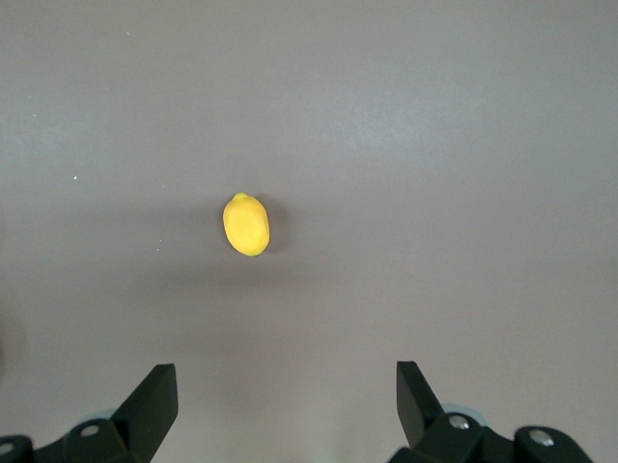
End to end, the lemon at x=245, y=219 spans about 8.9 cm.
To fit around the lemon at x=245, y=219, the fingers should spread 5.9 cm.
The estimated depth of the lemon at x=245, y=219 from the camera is 50.6 cm.
